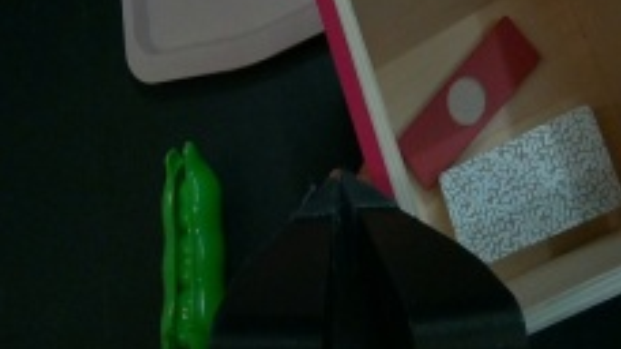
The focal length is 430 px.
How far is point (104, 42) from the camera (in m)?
0.264
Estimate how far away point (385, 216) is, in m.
0.109
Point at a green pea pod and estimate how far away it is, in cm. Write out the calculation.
Pixel: (192, 203)
Edges: (164, 267), (221, 267)
Span in pixels = 221 - 164 = 57 px
Physical span: about 2.7 cm
Depth = focal length * physical span / span in pixels = 430 * 2.7 / 57 = 20.4 cm
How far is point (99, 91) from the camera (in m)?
0.257
